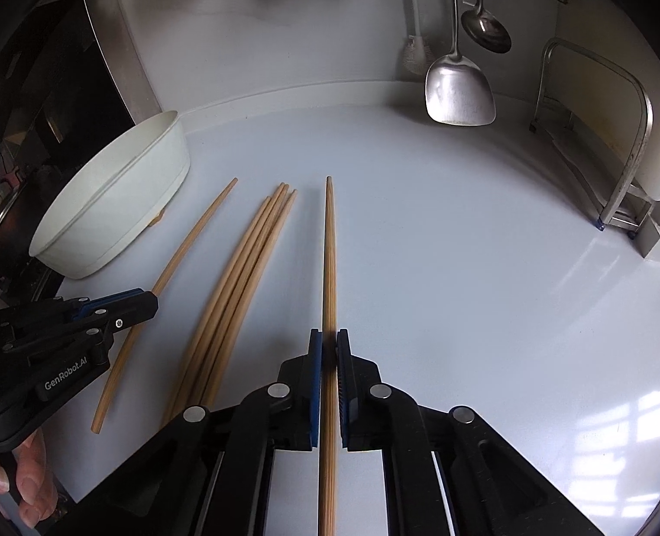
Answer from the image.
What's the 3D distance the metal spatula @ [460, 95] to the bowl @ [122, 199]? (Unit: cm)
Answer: 38.7 cm.
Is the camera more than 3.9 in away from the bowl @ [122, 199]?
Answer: Yes.
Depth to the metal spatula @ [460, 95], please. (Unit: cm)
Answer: 24.4 cm.
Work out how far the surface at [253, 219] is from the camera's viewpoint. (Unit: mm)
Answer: 218 mm.
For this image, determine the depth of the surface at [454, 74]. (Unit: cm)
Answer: 22.9 cm.
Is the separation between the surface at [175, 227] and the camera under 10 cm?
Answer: No.
